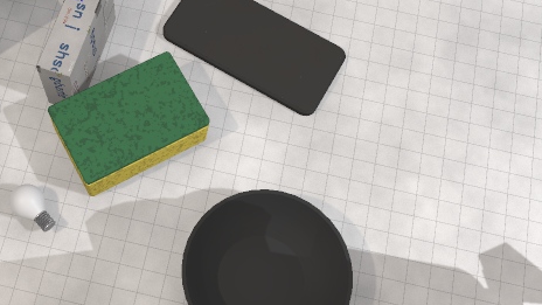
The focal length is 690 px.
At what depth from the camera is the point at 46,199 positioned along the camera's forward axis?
1.715ft

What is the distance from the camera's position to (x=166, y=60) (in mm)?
535

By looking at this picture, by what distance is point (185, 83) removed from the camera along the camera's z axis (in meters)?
0.531

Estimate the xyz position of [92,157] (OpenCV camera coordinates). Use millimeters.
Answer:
(-132, 3, 499)

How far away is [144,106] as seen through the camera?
1.703 ft

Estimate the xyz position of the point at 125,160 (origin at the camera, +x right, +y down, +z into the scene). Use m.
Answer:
(-0.108, 0.006, 0.503)

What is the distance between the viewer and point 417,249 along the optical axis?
1.837 feet

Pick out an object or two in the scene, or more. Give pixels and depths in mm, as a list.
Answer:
- bulb [30,206]: 496 mm

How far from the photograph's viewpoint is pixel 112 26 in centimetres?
58.2

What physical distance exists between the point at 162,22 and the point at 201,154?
125 millimetres

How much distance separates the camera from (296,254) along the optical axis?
1.764 feet

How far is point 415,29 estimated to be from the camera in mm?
627
